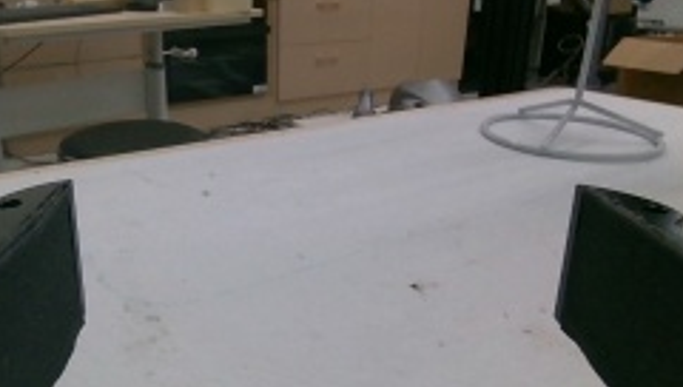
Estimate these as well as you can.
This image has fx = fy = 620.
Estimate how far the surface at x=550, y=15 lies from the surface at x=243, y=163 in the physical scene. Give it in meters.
Roughly 2.86 m.
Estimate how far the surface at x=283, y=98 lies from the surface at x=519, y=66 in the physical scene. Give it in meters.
Roughly 0.92 m.
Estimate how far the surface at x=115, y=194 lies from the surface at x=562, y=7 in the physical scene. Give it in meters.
Roughly 2.96 m.
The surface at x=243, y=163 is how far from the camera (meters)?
Roughly 0.49 m.
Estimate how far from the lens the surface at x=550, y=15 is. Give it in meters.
Roughly 3.02 m.
